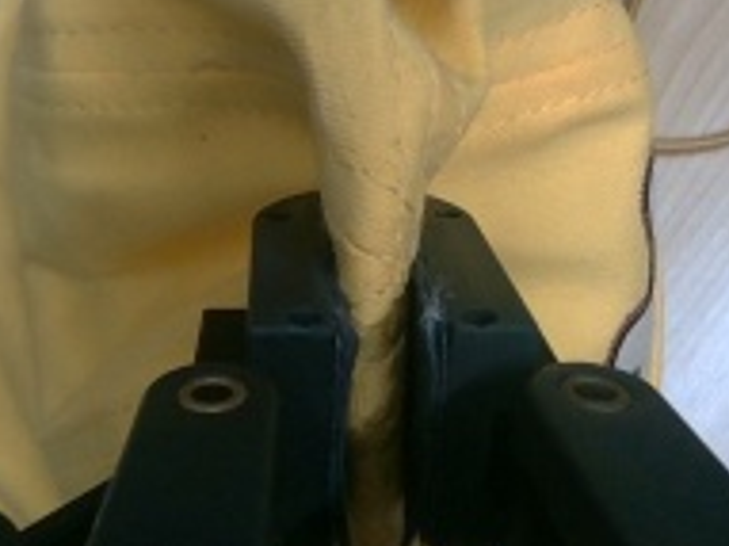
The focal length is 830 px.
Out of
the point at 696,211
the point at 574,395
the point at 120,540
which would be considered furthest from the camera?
the point at 696,211

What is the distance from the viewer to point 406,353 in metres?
0.09

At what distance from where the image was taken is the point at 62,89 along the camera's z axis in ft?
0.42

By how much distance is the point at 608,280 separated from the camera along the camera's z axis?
0.15 m

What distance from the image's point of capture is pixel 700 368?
0.984ft

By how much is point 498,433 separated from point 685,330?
240 mm

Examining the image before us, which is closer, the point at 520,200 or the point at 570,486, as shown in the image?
the point at 570,486

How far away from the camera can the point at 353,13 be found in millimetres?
89

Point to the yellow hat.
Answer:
(234, 139)

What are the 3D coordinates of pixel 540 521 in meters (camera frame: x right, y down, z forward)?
(0.015, 0.022, 0.075)

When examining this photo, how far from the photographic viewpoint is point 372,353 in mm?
90

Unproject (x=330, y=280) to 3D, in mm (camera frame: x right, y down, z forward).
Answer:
(-4, 1, 89)

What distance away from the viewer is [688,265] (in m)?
0.31

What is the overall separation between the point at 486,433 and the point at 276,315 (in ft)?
0.08

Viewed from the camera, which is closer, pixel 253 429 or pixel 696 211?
pixel 253 429

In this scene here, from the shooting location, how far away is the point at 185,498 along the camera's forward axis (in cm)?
6.0

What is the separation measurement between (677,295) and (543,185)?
0.18 m

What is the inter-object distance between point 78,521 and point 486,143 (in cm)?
9.8
